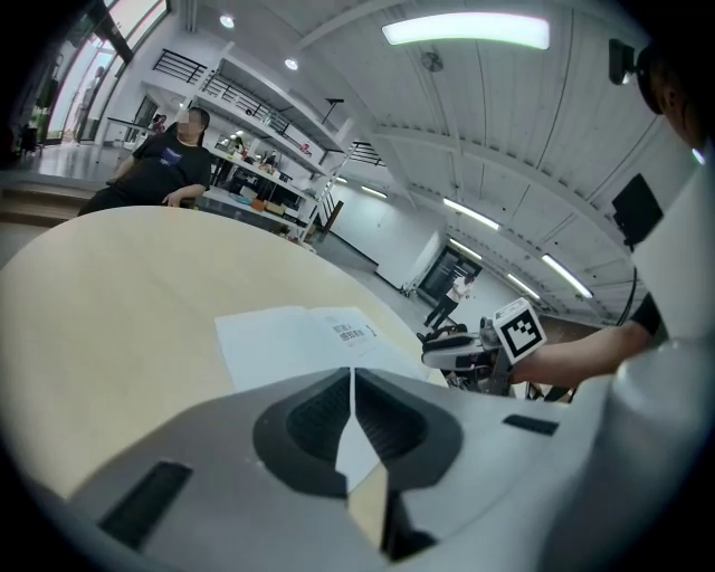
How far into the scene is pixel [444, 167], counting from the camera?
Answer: The range from the camera to pixel [444, 167] is 2.51 meters.
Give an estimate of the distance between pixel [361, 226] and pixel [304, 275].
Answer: The segment joining pixel [361, 226] and pixel [304, 275] has a length of 5.48 meters.
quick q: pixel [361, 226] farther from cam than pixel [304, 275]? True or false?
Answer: True.
